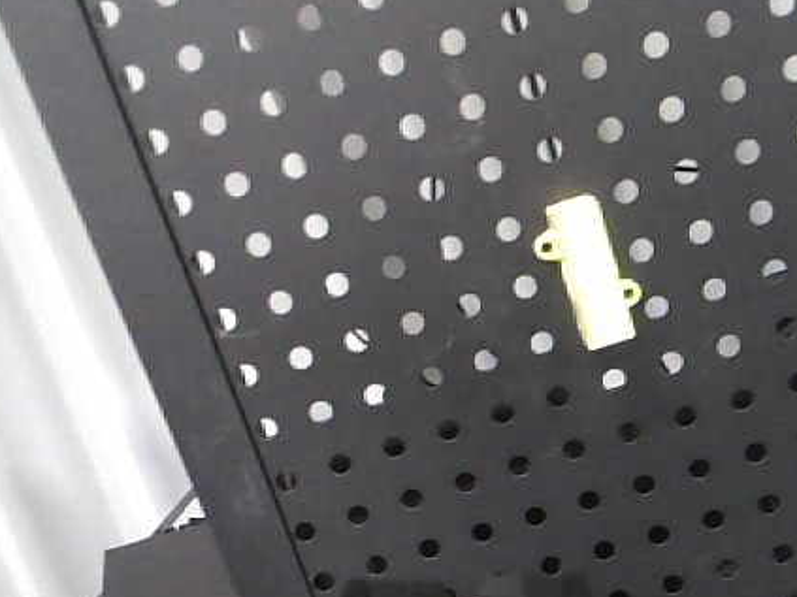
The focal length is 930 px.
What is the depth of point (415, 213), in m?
0.239
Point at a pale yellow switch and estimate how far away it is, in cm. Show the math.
Pixel: (588, 274)
Edge pixels: (556, 204), (620, 341)
Span in the image = sqrt((620 - 556)^2 + (341 - 204)^2) = 151 px
Actual span ≈ 3.8 cm
Distance from the camera = focal length * actual span / span in the image = 930 * 3.8 / 151 = 23.4 cm
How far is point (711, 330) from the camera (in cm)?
24.7
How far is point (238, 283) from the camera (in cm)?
24.3
